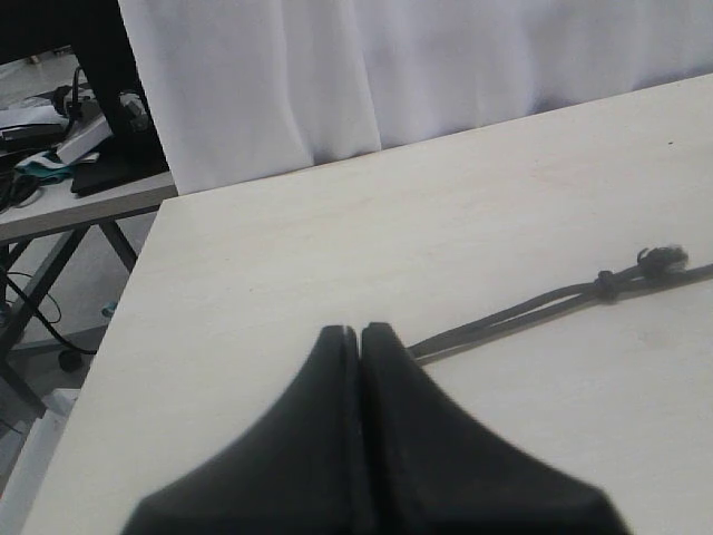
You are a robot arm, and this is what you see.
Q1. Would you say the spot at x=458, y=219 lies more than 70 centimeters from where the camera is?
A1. No

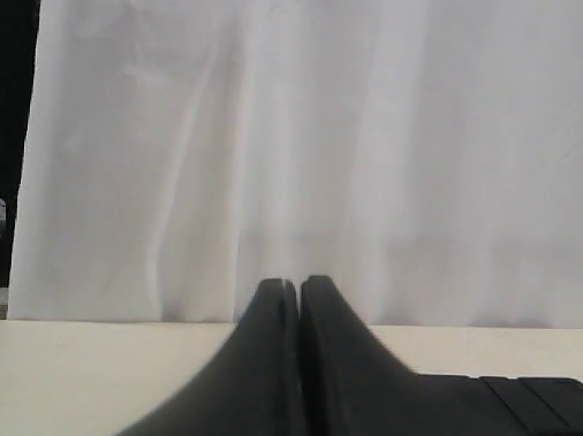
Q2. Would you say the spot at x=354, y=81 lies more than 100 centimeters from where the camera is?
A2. No

